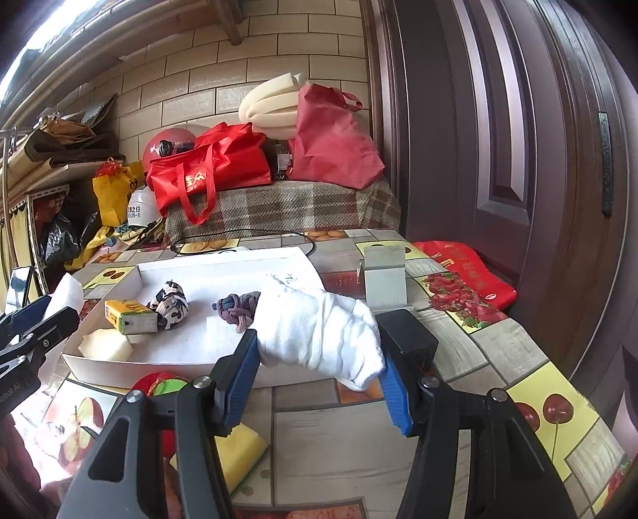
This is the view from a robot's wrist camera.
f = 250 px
Input: Can you tell me whether the spot at (x=212, y=280) or the spot at (x=190, y=147) is closer to the camera?
Output: the spot at (x=212, y=280)
Input: the depth at the spot at (x=475, y=333)?
Output: about 0.227 meters
Input: How much is the distance from the spot at (x=190, y=147) to the spot at (x=414, y=84)?
Output: about 0.767 meters
Input: How far into the scene is the spot at (x=443, y=295), counting from the camera?
Output: about 0.314 meters
Input: What's the range from the camera to the spot at (x=117, y=265)?
Output: about 0.478 meters
Input: How far into the scene is the spot at (x=414, y=84), counting from the camera?
Output: about 0.536 meters
